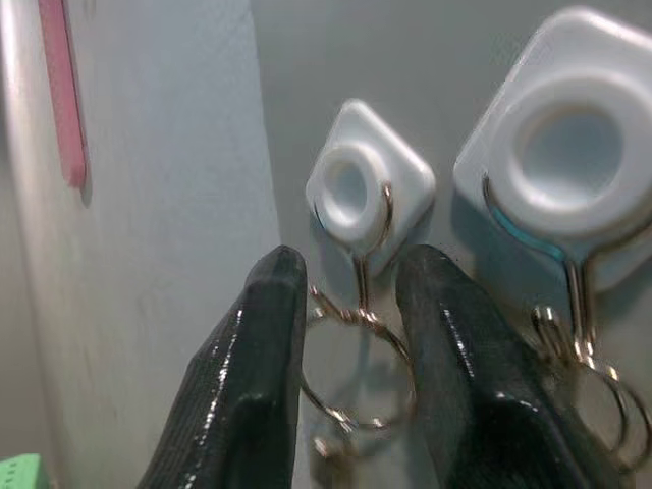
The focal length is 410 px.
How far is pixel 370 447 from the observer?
0.438 ft

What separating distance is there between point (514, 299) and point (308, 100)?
9.1cm

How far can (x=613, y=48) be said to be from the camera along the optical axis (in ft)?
0.228

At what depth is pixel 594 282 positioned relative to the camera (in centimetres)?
7.6

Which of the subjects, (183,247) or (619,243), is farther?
(183,247)

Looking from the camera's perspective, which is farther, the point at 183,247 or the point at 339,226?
the point at 183,247

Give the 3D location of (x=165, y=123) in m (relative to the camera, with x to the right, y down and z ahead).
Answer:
(-0.093, -0.068, 0.241)

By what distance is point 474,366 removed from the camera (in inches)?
2.54

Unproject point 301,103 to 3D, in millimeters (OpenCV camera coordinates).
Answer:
(-8, -47, 143)

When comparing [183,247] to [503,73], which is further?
[183,247]

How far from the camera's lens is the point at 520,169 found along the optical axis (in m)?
0.081

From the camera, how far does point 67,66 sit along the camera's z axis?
0.433 m

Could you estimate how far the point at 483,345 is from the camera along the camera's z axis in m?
0.069

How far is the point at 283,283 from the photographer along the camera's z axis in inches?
3.29

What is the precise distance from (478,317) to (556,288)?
0.022 meters

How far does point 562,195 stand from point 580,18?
0.031 m

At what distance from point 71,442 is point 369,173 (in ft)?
3.224

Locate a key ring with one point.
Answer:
(358, 368)
